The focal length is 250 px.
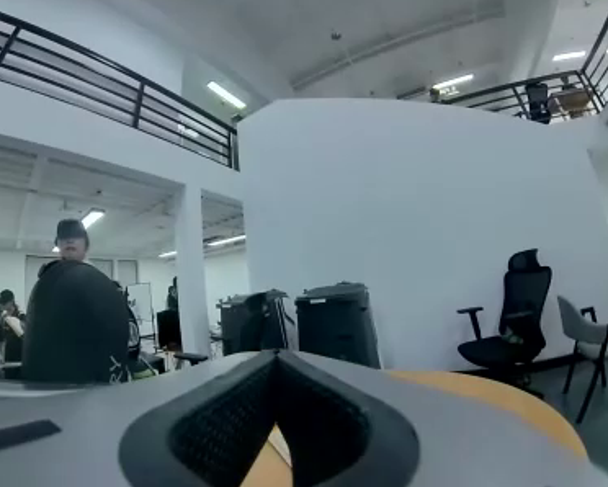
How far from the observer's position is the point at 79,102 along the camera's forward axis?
1616 mm

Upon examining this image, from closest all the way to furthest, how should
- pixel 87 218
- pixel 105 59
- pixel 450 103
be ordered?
pixel 105 59
pixel 87 218
pixel 450 103

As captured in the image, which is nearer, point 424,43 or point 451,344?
point 451,344

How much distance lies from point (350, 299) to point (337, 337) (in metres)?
0.295

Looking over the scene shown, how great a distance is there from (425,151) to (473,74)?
5.054m

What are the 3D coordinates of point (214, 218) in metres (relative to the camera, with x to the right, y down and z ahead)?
(-1.576, -0.441, 4.178)

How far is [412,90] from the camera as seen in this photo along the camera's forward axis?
5.603 metres

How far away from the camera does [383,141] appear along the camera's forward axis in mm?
2387

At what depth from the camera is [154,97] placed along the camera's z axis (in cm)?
233.1

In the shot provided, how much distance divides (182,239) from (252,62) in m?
3.692

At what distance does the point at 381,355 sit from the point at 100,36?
15.187 ft

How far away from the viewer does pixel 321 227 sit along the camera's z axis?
2.584 m

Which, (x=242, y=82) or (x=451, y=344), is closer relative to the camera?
(x=451, y=344)

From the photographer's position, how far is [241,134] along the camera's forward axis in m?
3.223

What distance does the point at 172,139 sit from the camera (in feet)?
8.340

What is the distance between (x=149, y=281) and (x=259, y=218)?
145.59 inches

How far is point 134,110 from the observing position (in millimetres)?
2091

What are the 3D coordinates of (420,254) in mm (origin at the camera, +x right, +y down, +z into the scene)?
(1069, 105, 2167)

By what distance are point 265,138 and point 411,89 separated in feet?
16.334

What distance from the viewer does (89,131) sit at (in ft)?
5.266

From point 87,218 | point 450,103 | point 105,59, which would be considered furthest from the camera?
point 450,103

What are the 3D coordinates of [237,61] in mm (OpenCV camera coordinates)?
(-1113, -3157, 3546)

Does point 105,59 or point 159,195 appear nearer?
point 105,59
